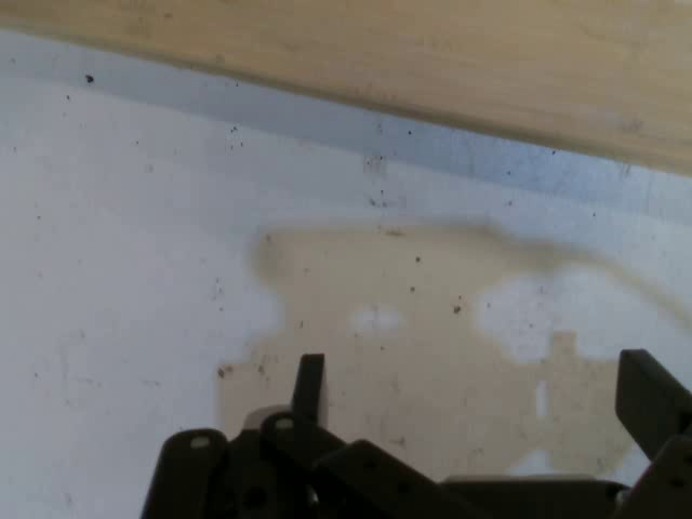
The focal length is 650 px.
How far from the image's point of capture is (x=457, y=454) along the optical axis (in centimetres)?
22.5

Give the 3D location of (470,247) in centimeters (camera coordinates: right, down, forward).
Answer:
(4.1, -0.4, 21.8)

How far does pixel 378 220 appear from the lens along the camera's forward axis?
22.2cm

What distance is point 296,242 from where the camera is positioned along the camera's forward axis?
0.227 m

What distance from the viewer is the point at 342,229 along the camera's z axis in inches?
8.82

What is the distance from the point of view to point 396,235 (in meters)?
0.221

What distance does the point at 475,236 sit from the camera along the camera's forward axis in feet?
0.713

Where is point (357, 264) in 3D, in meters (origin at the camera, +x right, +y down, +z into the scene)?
(0.004, 0.002, 0.224)

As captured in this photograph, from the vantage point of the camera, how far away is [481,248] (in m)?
0.217

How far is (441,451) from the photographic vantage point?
226mm

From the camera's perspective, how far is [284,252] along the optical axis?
22.8cm
